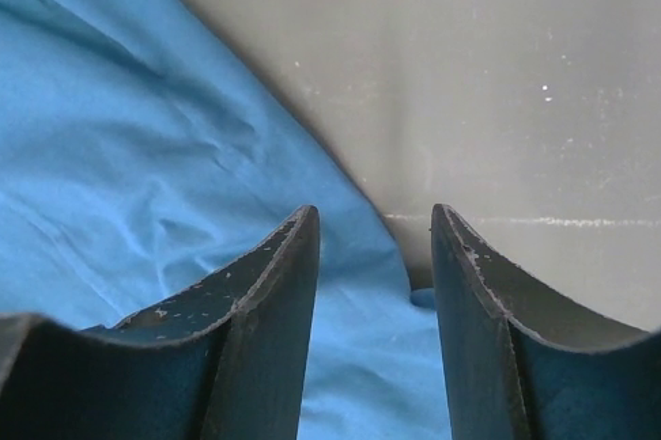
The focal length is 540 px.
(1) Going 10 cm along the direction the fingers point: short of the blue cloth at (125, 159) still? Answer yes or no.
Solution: no
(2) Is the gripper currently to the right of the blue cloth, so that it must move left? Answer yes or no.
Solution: yes
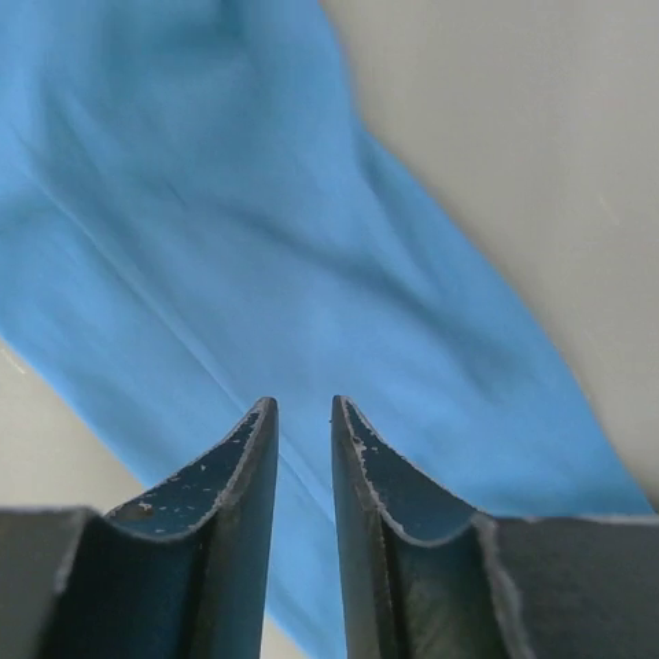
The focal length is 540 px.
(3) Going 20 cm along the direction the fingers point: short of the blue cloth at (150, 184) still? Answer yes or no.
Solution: no
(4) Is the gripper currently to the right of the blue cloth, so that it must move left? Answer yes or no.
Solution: yes
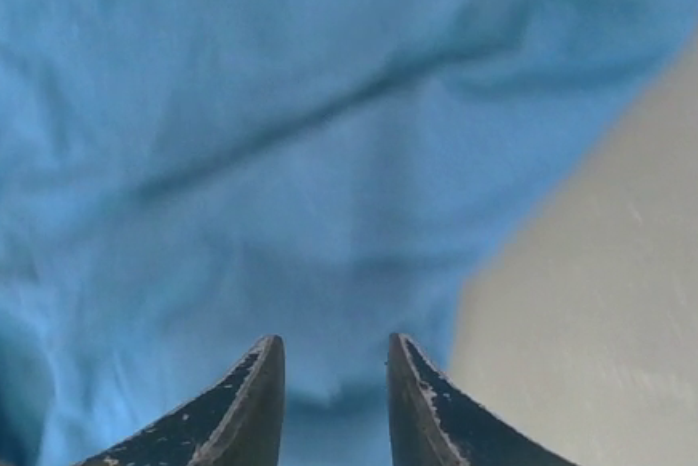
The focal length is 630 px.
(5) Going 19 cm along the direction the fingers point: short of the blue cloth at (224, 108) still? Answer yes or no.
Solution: no
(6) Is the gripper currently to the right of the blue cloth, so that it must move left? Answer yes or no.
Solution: yes
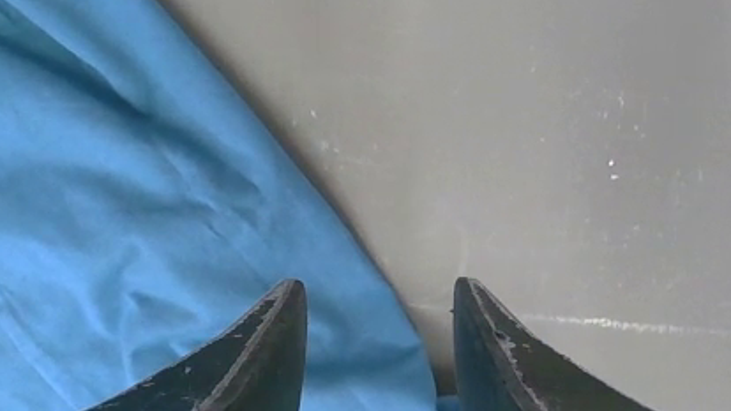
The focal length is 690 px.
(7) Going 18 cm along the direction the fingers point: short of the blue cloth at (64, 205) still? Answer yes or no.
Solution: no
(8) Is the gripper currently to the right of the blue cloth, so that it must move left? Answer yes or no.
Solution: yes
